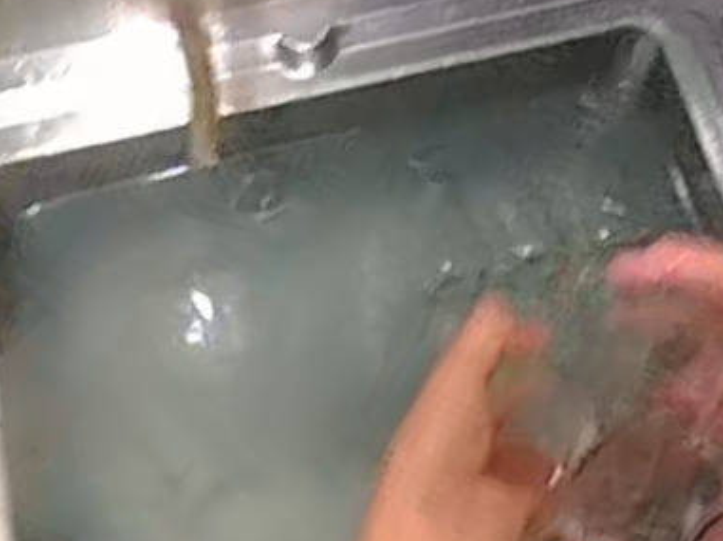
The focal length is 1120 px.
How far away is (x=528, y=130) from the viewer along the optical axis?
0.825m

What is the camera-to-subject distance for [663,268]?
52.3 cm

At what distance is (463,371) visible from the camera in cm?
47.1

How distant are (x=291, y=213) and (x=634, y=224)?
10.13 inches

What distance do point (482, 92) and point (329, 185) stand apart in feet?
0.455

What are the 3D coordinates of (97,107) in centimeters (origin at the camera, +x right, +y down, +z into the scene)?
(-18.9, -11.7, 78.9)

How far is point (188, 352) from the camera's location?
3.081 feet

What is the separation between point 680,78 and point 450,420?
425 mm

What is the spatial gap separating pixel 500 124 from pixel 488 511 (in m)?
0.424

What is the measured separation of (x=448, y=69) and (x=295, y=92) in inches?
4.38

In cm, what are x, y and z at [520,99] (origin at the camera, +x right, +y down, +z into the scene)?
(11.6, -12.5, 81.3)

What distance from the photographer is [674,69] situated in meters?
0.794

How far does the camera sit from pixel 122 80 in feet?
2.576

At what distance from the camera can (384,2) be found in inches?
31.36

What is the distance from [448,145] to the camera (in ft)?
2.749

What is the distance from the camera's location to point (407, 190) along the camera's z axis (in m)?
0.864

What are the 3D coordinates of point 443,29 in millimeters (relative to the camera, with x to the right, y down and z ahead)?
(59, -175, 804)
